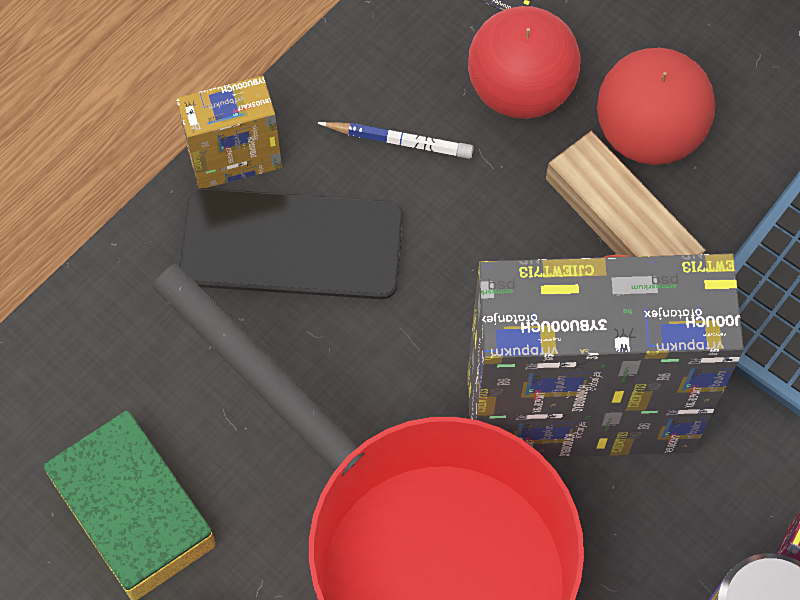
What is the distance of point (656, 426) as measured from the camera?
1.224m

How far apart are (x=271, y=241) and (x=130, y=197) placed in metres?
0.771

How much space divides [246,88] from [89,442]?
0.865 feet

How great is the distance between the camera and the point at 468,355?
1.309 metres

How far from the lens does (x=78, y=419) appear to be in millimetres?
1291

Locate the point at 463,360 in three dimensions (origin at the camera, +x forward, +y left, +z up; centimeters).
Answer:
(130.8, -4.4, -4.2)

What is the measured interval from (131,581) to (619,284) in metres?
0.372

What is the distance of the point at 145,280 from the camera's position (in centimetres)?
133.0

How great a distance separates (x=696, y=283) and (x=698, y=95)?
241mm

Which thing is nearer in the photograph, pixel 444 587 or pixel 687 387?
pixel 687 387

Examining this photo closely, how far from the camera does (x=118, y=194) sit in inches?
81.62

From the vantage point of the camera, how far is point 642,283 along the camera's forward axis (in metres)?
1.108

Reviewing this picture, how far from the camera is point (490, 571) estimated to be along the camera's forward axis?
1248mm

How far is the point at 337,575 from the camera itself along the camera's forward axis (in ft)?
4.092

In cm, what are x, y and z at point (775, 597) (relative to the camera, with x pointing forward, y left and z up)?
(112.3, -22.4, -17.8)

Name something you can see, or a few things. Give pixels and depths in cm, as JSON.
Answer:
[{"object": "sponge", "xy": [130, 505], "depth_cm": 122.9}, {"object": "box", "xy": [230, 132], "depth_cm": 128.8}]

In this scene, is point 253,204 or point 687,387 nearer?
point 687,387

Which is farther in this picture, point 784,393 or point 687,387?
point 784,393
